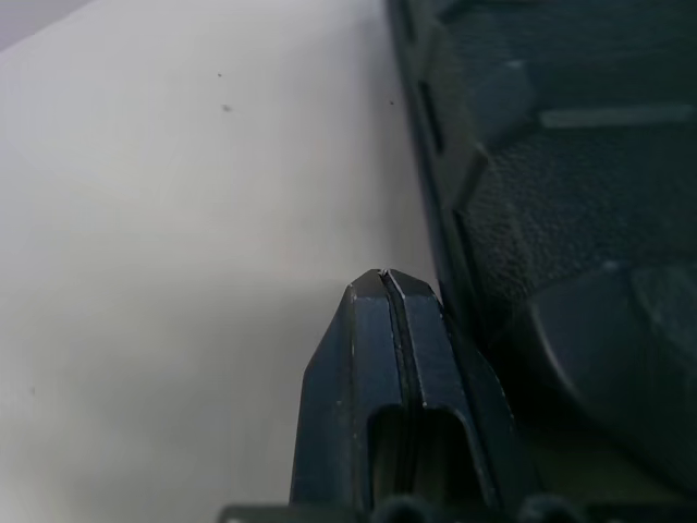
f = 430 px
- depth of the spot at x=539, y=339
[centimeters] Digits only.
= 6.3
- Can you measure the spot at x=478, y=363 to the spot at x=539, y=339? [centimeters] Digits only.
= 1.0
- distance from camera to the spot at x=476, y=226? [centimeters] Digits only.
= 7.7
